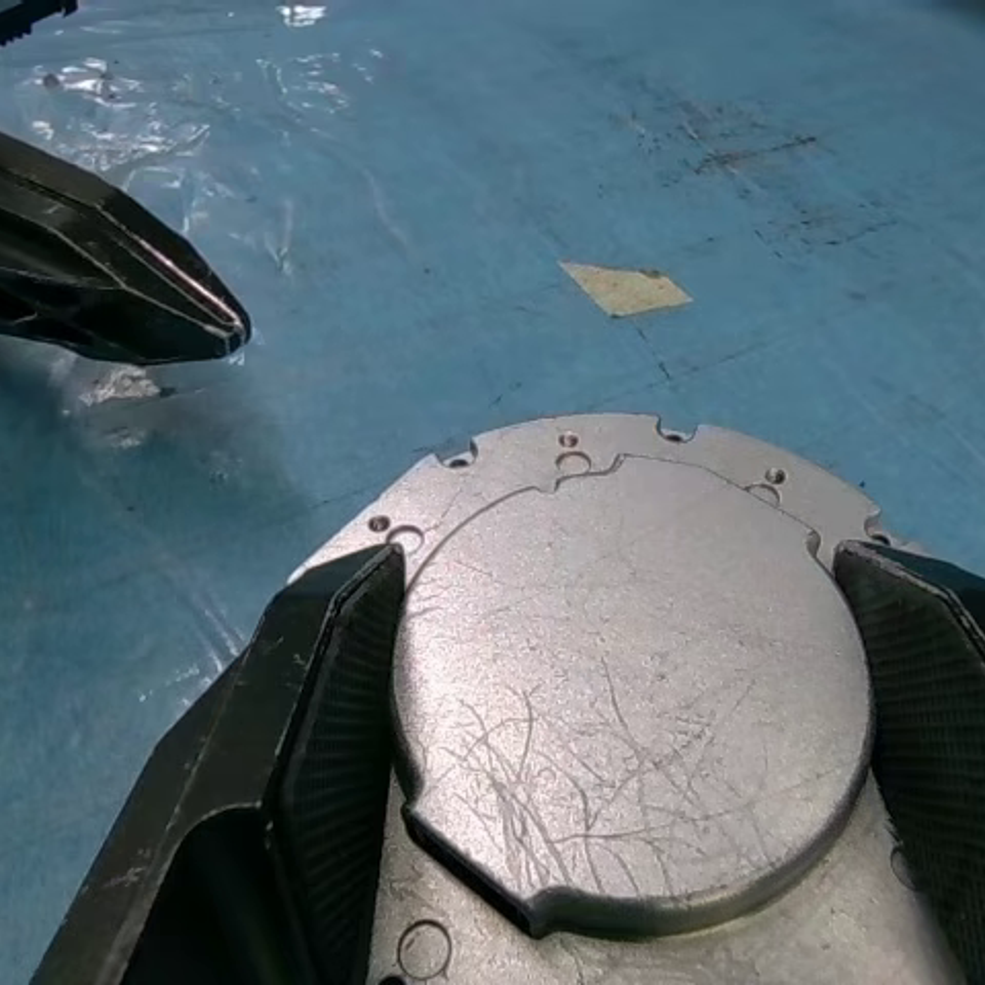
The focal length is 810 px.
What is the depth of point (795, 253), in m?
0.229
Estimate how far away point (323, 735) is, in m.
0.071
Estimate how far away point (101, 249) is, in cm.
13.4
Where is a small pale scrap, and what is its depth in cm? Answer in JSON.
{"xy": [622, 292], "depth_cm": 21.2}
